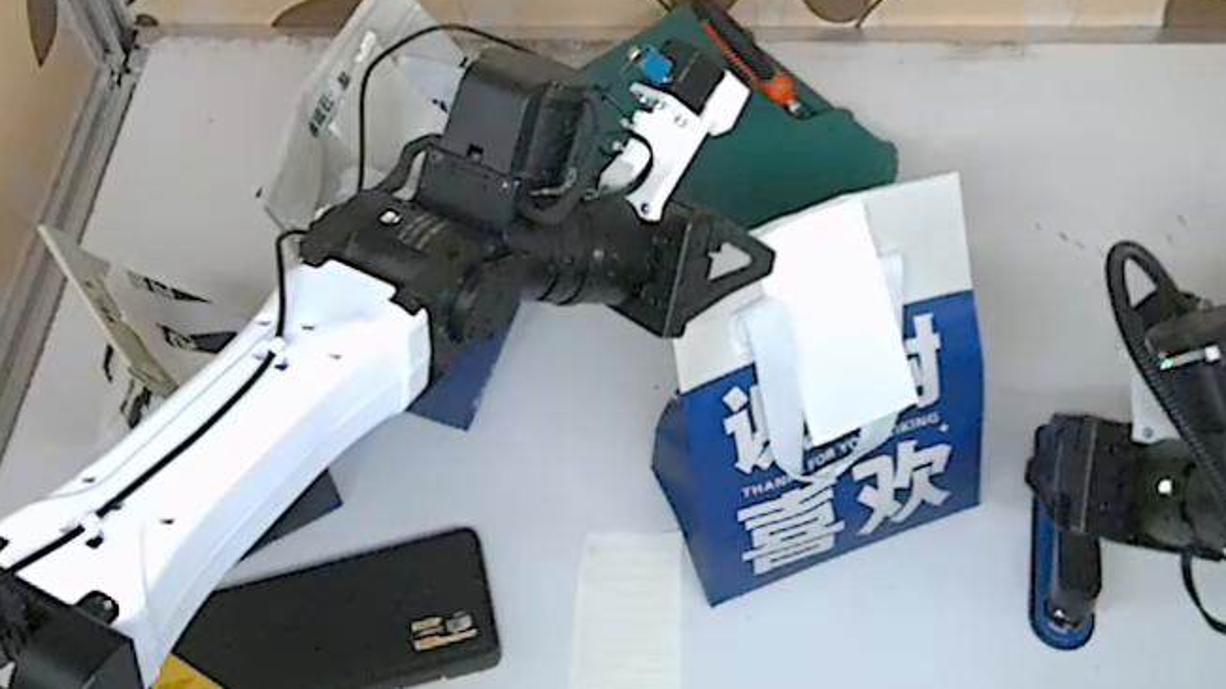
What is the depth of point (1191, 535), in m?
0.72
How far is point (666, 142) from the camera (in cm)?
72.3
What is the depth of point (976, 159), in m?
1.12
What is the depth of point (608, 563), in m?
0.92
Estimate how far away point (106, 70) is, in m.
1.26
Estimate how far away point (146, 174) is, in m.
1.16
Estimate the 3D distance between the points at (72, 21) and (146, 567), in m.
0.89
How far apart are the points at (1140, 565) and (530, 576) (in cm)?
40.6
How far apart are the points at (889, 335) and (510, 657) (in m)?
0.32
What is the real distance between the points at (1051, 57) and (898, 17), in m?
0.14
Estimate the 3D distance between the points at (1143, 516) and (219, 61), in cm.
86.1
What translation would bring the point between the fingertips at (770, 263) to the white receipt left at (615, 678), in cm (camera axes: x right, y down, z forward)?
-9.3, 26.9, 8.6
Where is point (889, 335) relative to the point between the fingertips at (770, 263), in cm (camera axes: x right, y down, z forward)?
7.2, 4.4, 2.4
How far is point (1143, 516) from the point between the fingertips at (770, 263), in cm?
24.5
